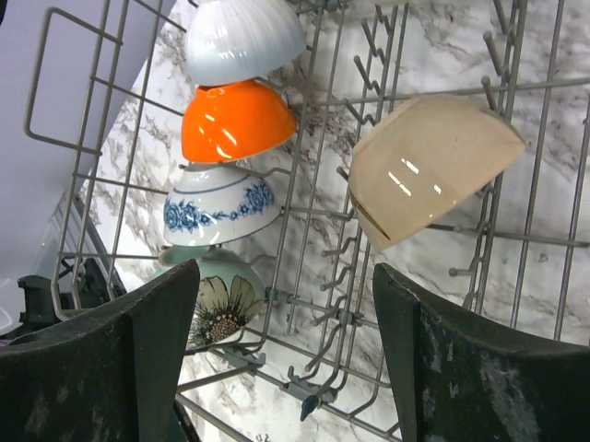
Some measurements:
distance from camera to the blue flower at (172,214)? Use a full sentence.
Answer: From the viewpoint of this photo, the blue flower at (172,214) is 32.1 centimeters away.
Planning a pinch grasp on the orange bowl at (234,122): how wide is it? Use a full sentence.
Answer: The width across the orange bowl at (234,122) works out to 6.7 centimeters.
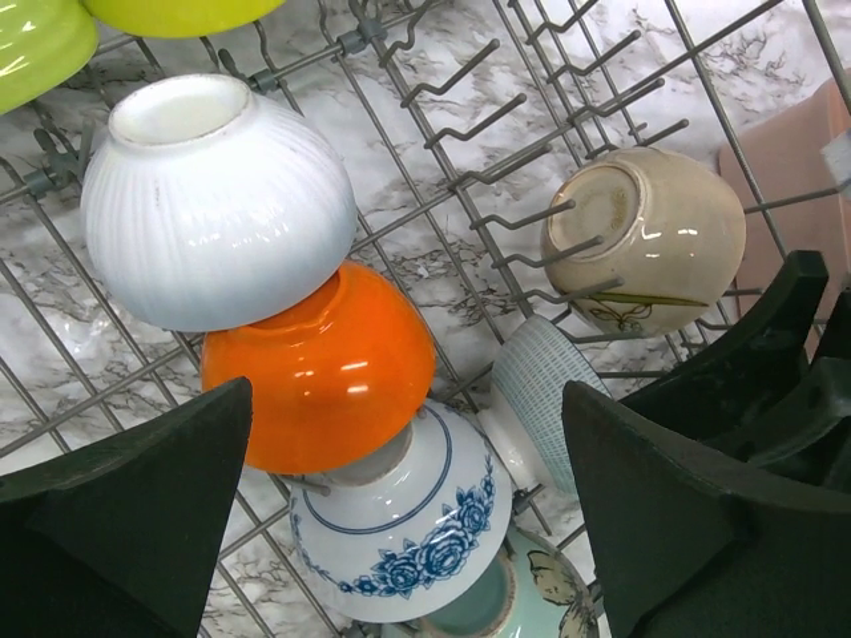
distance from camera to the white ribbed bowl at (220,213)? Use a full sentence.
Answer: From the viewpoint of this photo, the white ribbed bowl at (220,213) is 19.1 centimeters away.
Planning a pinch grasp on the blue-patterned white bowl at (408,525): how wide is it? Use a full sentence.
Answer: The width across the blue-patterned white bowl at (408,525) works out to 10.5 centimeters.
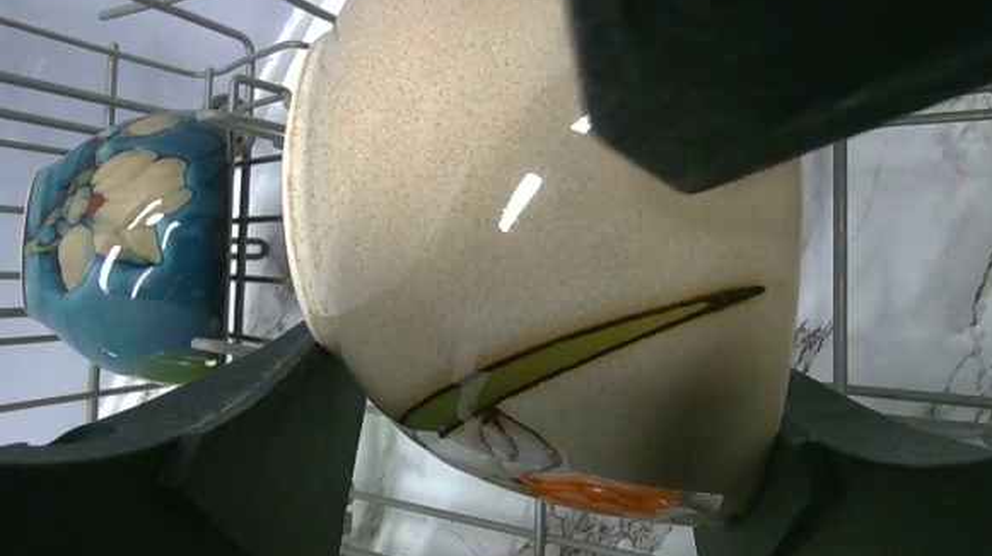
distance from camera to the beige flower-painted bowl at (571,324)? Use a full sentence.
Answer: From the viewpoint of this photo, the beige flower-painted bowl at (571,324) is 7.5 centimeters away.
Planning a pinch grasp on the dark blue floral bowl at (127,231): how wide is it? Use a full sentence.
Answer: The width across the dark blue floral bowl at (127,231) works out to 7.6 centimeters.
